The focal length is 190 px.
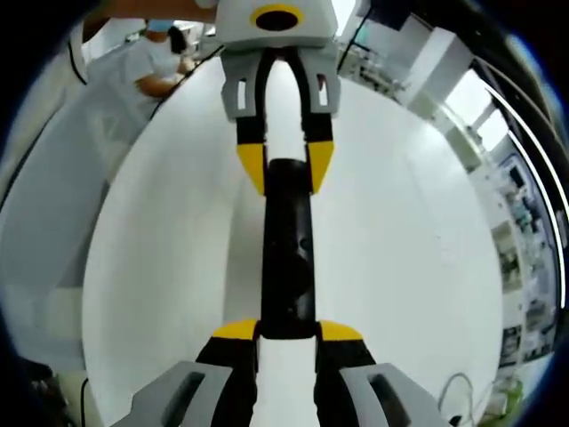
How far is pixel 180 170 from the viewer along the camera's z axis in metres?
0.222

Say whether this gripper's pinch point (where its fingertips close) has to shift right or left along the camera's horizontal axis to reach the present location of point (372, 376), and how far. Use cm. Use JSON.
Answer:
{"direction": "right", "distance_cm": 2.0}

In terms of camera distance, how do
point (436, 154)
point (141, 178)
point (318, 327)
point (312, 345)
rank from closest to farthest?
point (318, 327), point (312, 345), point (141, 178), point (436, 154)

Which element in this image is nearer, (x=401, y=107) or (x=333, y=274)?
(x=333, y=274)

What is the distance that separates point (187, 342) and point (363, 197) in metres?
0.305

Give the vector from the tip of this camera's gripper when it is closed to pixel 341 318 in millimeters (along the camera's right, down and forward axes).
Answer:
(54, 51, 67)

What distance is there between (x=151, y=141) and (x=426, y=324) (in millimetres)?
545

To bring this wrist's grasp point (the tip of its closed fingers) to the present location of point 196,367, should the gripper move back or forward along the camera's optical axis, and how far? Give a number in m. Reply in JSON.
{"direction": "back", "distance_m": 0.077}

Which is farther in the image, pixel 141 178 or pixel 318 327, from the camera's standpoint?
pixel 141 178

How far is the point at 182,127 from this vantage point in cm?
25.5

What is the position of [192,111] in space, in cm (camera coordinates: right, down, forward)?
(-17.9, -22.2, 27.8)

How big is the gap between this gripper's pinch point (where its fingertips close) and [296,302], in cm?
2.4

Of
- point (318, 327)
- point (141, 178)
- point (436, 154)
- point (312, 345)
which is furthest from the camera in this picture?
point (436, 154)

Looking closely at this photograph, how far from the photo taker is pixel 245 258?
7.81 inches

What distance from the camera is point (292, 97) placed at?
1.202 ft

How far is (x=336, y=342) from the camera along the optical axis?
0.247 ft

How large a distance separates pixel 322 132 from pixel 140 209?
225 mm

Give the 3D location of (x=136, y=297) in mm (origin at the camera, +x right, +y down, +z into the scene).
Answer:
(-164, 77, 148)

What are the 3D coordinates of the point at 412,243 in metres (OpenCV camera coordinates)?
(0.215, 0.027, 0.269)

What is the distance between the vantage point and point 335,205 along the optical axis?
256 mm

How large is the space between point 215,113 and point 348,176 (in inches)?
10.51

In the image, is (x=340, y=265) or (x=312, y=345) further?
(x=340, y=265)

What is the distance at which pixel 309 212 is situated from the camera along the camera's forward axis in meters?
0.139

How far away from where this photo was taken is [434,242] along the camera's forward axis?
0.289 metres

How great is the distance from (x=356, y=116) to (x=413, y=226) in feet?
1.005

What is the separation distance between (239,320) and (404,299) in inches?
9.02

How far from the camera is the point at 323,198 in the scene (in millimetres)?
256
